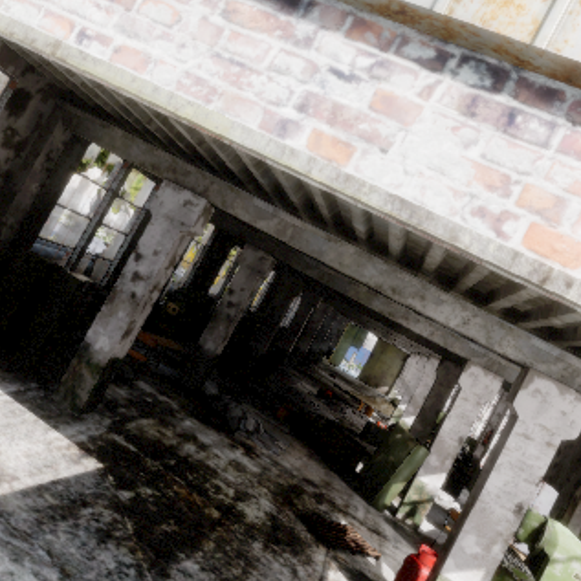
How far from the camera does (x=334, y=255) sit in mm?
8844

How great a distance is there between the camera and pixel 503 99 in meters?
3.20

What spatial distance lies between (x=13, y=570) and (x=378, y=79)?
4.99 meters

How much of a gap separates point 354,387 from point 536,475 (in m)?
33.3

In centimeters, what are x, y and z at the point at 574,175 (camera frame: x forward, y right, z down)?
(311, 144, -61)

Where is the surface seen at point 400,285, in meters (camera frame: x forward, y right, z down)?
(8.65, 1.53, -0.13)

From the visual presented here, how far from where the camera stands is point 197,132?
7.92 metres

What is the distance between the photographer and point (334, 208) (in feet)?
26.8

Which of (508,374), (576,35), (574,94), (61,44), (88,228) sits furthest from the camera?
(508,374)

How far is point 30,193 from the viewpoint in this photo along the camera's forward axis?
10001 millimetres

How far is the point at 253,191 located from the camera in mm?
9856

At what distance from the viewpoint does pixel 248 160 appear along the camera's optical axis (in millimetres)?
7385

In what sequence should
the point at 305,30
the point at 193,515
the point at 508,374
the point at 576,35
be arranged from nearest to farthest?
the point at 576,35 < the point at 305,30 < the point at 193,515 < the point at 508,374

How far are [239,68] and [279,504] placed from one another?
873 cm

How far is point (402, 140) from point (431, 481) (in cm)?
1217

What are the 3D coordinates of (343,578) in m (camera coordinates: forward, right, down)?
(9.20, 0.71, 4.14)

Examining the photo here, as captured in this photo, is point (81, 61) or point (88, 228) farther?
point (88, 228)

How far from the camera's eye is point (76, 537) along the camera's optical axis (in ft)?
20.1

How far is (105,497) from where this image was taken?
727 cm

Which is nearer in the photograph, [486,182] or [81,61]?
[486,182]

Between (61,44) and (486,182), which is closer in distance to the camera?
(486,182)

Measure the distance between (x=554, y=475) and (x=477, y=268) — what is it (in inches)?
468

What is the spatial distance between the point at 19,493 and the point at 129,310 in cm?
347
